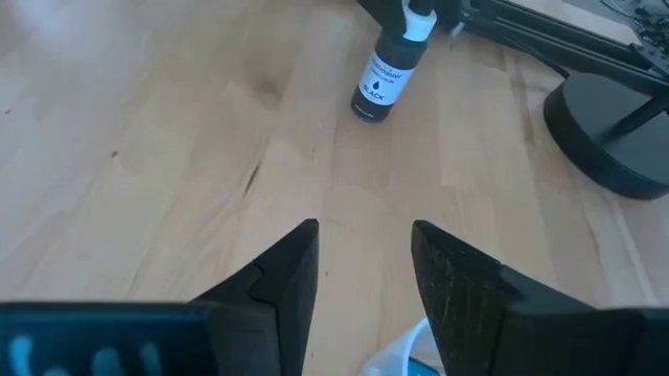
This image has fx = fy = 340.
Q1. which is deeper the spot at pixel (115, 260) or the spot at pixel (62, 45)
A1. the spot at pixel (62, 45)

Q2. which is deeper the spot at pixel (511, 205) or the spot at pixel (521, 309)
A2. the spot at pixel (511, 205)

Q3. which is deeper the spot at pixel (88, 234) or the spot at pixel (273, 57)
A3. the spot at pixel (273, 57)

Q4. does the camera sit more than 30 centimetres from the spot at pixel (408, 21)
Reply YES or NO.
A4. NO

